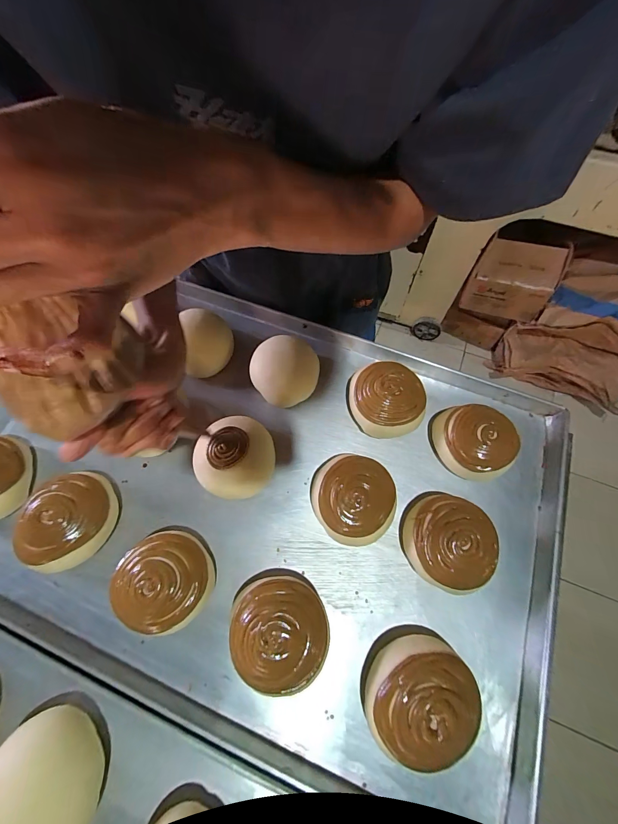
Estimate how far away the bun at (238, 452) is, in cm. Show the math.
Edges: (235, 415), (234, 500)
Actual span ≈ 9.9 cm
Apparent span = √((235 − 234)² + (500 − 415)²) = 85 px
Focal length ≈ 320 px
Distance = focal length × actual span / apparent span = 320 × 9.9 / 85 = 37.3 cm
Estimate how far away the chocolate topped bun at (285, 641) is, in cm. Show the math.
Edges: (277, 570), (277, 697)
Actual span ≈ 12.3 cm
Apparent span = 697 − 570 = 127 px
Distance = focal length × actual span / apparent span = 320 × 12.3 / 127 = 31.0 cm
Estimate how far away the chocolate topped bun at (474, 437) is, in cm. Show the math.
Edges: (429, 440), (520, 440)
Actual span ≈ 11.4 cm
Apparent span = 520 − 429 = 91 px
Distance = focal length × actual span / apparent span = 320 × 11.4 / 91 = 40.1 cm
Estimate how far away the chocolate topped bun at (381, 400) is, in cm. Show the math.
Edges: (346, 400), (426, 400)
Actual span ≈ 10.3 cm
Apparent span = 426 − 346 = 80 px
Distance = focal length × actual span / apparent span = 320 × 10.3 / 80 = 41.2 cm
